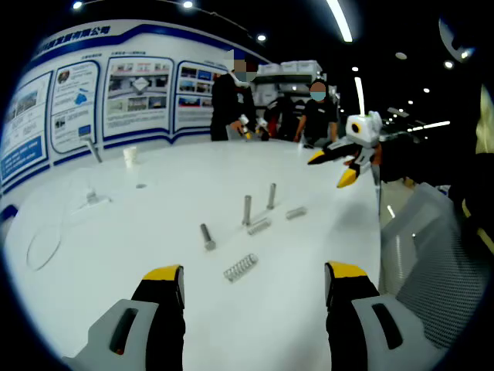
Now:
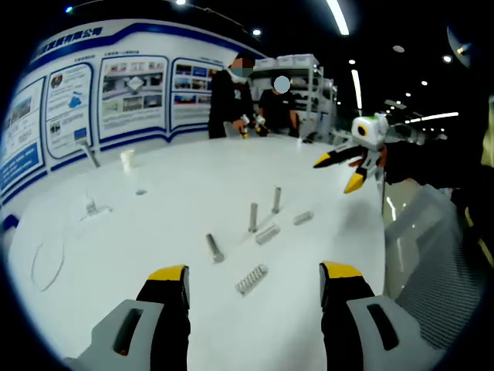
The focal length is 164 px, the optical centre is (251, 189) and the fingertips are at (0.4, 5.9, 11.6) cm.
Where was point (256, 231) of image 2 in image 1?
[250, 224]
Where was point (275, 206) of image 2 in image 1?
[270, 203]
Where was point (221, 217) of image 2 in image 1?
[216, 211]
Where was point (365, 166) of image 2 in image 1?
[358, 162]
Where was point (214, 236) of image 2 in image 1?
[208, 226]
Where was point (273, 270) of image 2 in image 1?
[264, 260]
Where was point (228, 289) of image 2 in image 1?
[218, 277]
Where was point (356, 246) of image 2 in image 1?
[352, 242]
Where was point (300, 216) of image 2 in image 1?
[293, 210]
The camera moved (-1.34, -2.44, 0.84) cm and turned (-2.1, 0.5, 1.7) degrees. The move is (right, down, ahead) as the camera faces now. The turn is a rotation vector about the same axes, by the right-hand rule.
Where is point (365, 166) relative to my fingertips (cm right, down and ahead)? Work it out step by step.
Same point in image 1: (358, 162)
Lens distortion: too large to triangulate
Depth by eye: about 24.9 cm
Right of the camera: about 21.3 cm
Down from the camera: about -4.2 cm
Offset = (right, down, depth) - fingertips = (21.3, -4.2, 24.9) - (0.4, 5.9, 11.6) = (20.9, -10.1, 13.3) cm
Between the fingers? no
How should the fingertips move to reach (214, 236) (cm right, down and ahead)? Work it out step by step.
Same point in image 1: (208, 226)
Lens distortion: too large to triangulate
Depth by eye: about 27.9 cm
Right of the camera: about -6.5 cm
Down from the camera: about 8.5 cm
Offset = (right, down, depth) - fingertips = (-6.5, 8.5, 27.9) - (0.4, 5.9, 11.6) = (-6.9, 2.6, 16.3) cm
Between the fingers? no
